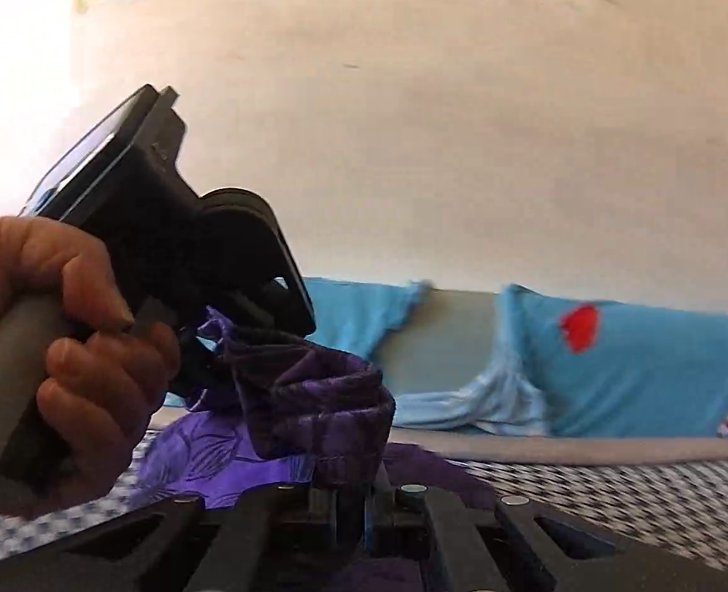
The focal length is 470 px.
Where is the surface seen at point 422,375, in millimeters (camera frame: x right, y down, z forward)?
(64, 86, 505)

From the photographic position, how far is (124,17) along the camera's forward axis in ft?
1.999

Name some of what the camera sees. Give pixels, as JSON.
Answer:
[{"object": "purple garment", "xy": [317, 402]}]

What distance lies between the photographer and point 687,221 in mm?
544

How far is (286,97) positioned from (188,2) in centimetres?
25.6

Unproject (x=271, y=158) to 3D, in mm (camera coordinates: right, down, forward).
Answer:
(-122, -187, 607)

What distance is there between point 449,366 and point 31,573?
18.94 inches

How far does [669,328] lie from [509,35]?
43.6 centimetres

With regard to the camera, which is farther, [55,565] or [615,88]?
[615,88]

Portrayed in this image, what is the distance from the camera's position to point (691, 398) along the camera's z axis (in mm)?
464

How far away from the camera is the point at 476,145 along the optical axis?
0.576 meters

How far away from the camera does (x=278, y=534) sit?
81mm

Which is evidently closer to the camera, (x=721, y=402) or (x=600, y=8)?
(x=721, y=402)

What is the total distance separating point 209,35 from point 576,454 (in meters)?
0.737

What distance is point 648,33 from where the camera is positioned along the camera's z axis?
525mm

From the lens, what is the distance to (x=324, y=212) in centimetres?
60.6

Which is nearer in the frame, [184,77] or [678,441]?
[678,441]

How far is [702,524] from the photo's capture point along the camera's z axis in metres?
0.302
